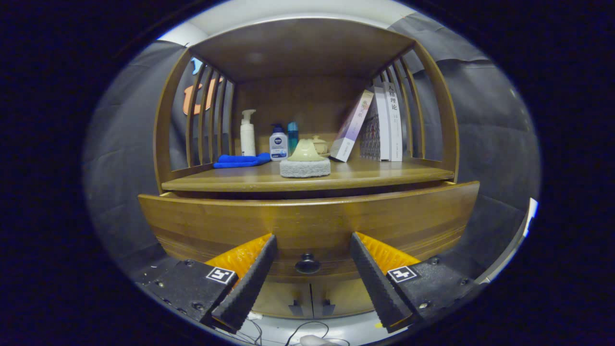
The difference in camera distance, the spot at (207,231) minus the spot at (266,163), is -30.9cm.
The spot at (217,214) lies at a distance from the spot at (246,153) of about 34.3cm.
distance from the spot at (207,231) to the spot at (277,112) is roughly 48.6cm
